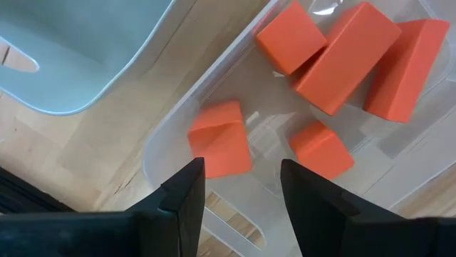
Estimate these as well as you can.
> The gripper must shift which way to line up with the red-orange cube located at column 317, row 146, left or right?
Right, judging by the image.
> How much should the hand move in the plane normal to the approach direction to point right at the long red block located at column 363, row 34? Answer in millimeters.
It's 68 millimeters right and 62 millimeters up.
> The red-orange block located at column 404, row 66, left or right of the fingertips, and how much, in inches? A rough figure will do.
Just about 4 inches right.
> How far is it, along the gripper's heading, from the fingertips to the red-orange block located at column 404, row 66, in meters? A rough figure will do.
About 0.05 meters.
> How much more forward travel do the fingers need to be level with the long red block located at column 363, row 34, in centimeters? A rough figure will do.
Estimated 5 centimeters.
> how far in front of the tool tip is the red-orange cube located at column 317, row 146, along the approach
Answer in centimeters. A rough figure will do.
4 centimeters forward.
